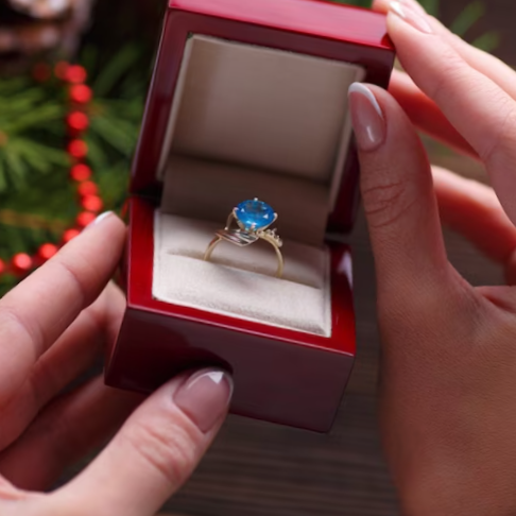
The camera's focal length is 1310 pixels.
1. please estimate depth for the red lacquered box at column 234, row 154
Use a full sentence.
In camera coordinates, the red lacquered box at column 234, row 154 has a depth of 35.6cm.
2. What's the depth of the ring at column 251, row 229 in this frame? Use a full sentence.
The range from the camera to the ring at column 251, row 229 is 33.0cm.
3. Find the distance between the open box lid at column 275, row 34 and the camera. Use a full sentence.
The picture puts the open box lid at column 275, row 34 at a depth of 32.0cm.
